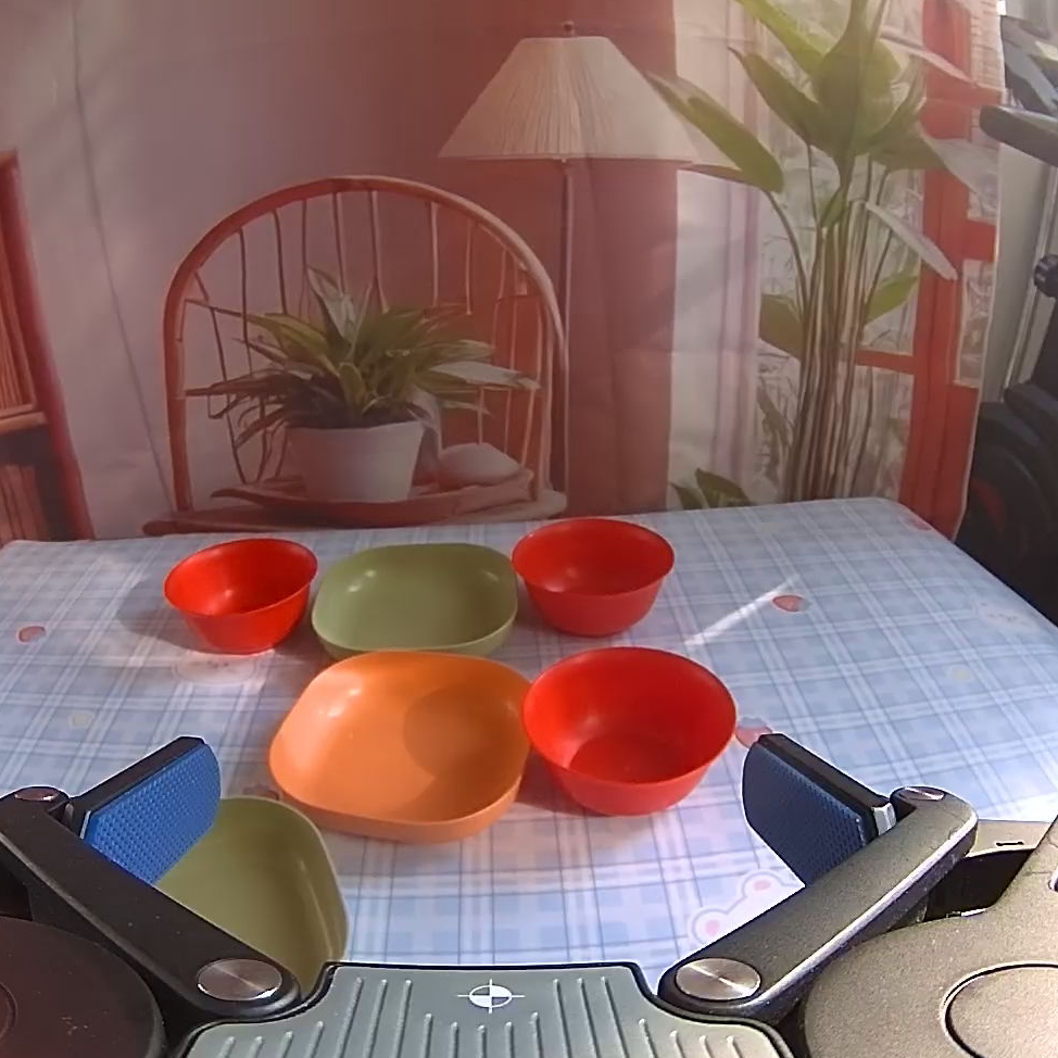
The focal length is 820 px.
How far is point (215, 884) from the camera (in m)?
0.390
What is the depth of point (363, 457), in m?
0.843
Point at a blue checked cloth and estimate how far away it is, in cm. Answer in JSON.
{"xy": [853, 633], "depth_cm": 56.3}
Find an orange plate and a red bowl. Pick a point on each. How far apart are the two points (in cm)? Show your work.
Orange plate: pixel (400, 745), depth: about 49.0 cm
Red bowl: pixel (629, 726), depth: about 48.1 cm
Difference across the image: about 14.0 cm
Depth difference = 49.0 - 48.1 = 0.9 cm
Total distance = sqrt(difference across the image^2 + depth difference^2) = sqrt(14.0^2 + 0.9^2) = 14.0 cm
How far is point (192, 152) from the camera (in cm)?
68.4
